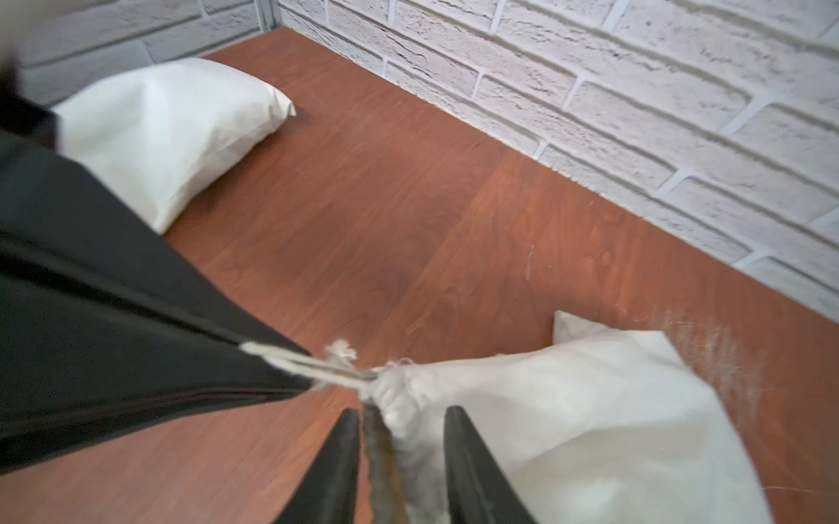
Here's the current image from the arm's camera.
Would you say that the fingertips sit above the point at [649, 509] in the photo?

yes

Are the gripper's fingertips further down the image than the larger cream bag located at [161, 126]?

yes

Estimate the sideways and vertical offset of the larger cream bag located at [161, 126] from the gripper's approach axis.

27.0 centimeters left; 6.4 centimeters up

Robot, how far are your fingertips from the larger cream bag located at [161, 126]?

39.8 centimeters

